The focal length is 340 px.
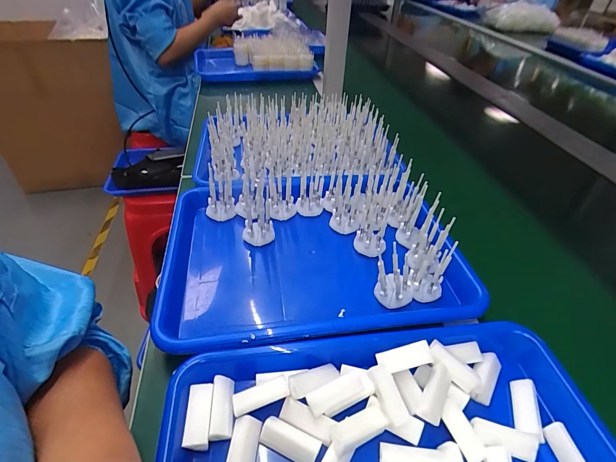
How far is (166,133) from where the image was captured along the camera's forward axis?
1.180m

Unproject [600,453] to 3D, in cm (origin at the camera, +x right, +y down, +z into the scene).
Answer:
(22.6, 17.2, 26.5)

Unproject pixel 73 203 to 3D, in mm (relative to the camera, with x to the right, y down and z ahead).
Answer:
(-1029, -120, 1506)

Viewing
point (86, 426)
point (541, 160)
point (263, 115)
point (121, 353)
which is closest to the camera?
point (86, 426)

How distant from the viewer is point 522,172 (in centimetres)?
103.4

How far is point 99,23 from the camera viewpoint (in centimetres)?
139.8

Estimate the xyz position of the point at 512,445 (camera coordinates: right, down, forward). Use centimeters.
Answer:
(15.8, 16.6, 26.6)

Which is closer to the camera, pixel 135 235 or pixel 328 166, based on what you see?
pixel 328 166

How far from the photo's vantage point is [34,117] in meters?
1.281

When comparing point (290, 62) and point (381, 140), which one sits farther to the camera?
point (290, 62)

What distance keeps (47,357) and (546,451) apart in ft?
1.281

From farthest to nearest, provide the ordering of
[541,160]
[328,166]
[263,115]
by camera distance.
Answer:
[541,160]
[263,115]
[328,166]

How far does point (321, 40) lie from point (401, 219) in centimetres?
85.6

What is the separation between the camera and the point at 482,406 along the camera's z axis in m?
0.297

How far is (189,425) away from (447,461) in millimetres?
200

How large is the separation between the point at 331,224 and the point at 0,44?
60.90 inches

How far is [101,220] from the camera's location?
151.0 centimetres

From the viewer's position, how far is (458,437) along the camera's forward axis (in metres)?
0.266

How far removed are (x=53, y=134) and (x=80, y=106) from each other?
6.97 inches

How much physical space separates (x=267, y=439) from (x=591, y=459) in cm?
25.3

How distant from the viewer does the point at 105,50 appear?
1.152 meters

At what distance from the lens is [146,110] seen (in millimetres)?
1129

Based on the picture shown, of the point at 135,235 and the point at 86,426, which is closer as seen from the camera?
the point at 86,426
